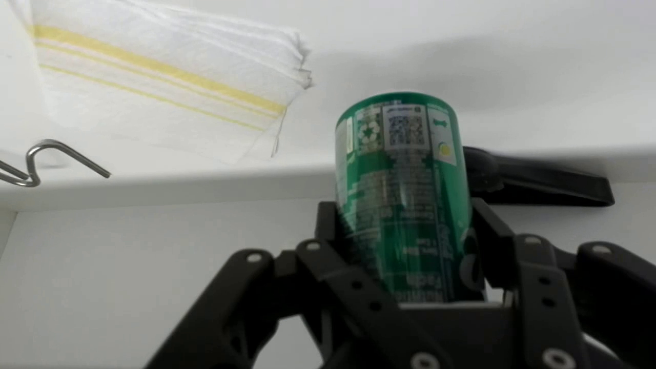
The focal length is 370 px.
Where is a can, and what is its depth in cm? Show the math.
Pixel: (405, 154)
Edges: (336, 198), (469, 196)
Apparent span = sqrt((469 - 336)**2 + (198 - 196)**2) = 133 px
Actual span ~ 5.2 cm
Depth = focal length * actual span / apparent span = 370 * 5.2 / 133 = 14.5 cm
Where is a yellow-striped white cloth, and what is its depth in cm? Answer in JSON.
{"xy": [164, 87], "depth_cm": 24.9}
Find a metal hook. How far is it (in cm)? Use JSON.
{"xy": [57, 146], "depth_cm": 32.3}
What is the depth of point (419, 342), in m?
0.07
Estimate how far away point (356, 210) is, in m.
0.14
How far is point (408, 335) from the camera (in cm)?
7.6
